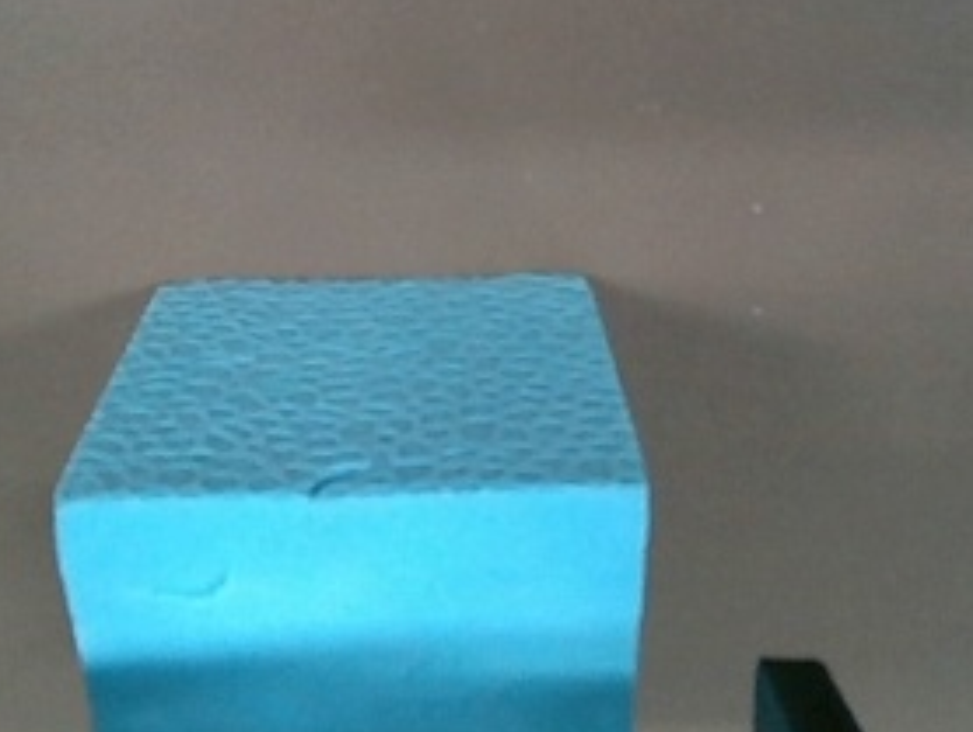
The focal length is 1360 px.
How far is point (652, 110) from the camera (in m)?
0.180
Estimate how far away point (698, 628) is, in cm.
20.5
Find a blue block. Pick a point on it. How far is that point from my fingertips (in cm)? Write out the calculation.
Where the fingertips would meet: pixel (367, 688), depth ≈ 16.4 cm
Blue block: pixel (358, 502), depth ≈ 13.4 cm
Ahead = object depth − fingertip depth = 13.4 − 16.4 = -3.0 cm
Right of the fingertips ≈ 0.1 cm
Down from the fingertips ≈ -2.9 cm
Straight-line distance = √(ahead² + right² + down²) = √((-3.0)² + 0.1² + (-2.9)²) = 4.2 cm
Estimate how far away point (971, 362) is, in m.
0.192
